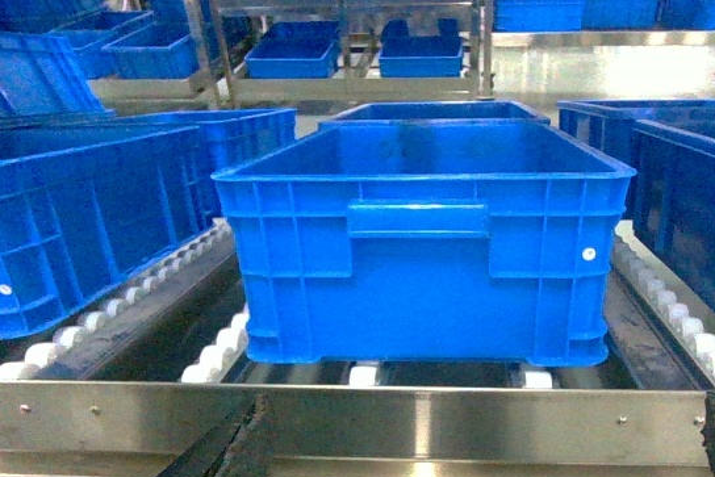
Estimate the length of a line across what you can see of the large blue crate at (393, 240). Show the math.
Real size ≈ 29.1 cm
Endpoints: (235, 239), (612, 243)
Apparent size = √((612 − 235)² + (243 − 239)²) = 377 px
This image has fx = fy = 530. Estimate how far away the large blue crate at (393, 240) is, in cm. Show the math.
Depth = focal length × real size ÷ apparent size = 530 × 29.1 ÷ 377 = 40.9 cm
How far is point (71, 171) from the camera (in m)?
0.538
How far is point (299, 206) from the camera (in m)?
0.392
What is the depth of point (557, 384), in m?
0.449
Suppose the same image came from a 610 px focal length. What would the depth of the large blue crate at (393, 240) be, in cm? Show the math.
Depth = focal length × real size ÷ apparent size = 610 × 29.1 ÷ 377 = 47.1 cm
